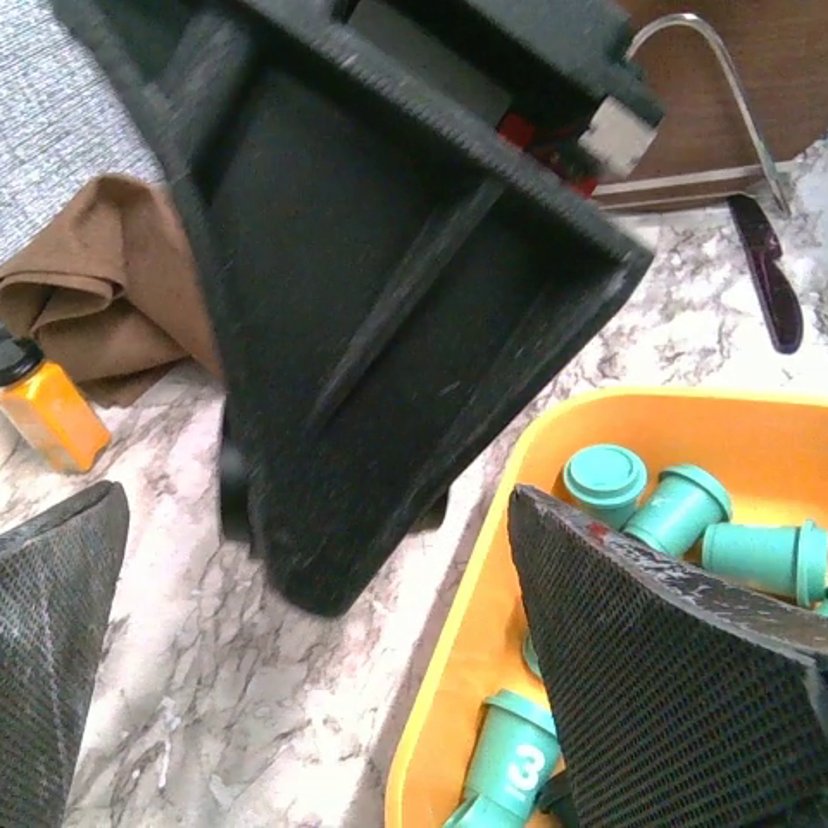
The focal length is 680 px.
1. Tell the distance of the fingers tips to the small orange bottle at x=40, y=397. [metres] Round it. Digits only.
0.39
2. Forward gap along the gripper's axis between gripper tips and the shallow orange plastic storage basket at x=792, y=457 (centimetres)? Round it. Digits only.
9
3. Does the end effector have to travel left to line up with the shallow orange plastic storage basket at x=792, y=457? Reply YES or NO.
NO.
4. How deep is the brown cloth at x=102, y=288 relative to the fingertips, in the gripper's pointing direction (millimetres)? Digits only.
292
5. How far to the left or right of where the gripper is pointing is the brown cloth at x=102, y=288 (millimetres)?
149 to the left
